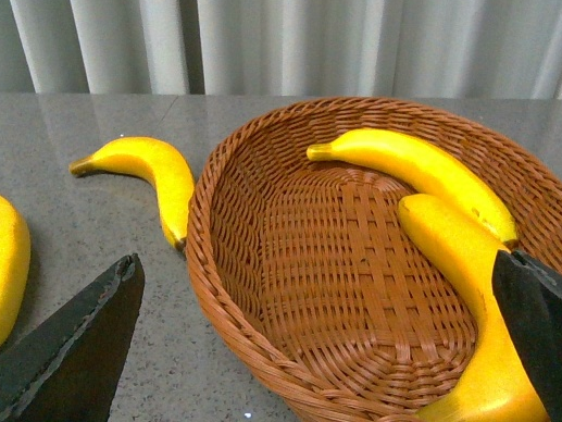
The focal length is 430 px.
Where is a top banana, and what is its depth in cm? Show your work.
Position in the image: (403, 156)
Opposite edges: (338, 137), (508, 210)
Apparent size = sqrt((508 - 338)^2 + (210 - 137)^2) = 185 px
Actual size ≈ 15.9 cm
Distance = focal length * actual size / apparent size = 430 * 15.9 / 185 = 37.0 cm
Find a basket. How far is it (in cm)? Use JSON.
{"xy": [311, 283], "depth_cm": 29.7}
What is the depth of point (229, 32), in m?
0.62
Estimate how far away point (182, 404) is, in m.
0.23
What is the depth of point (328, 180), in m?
0.41
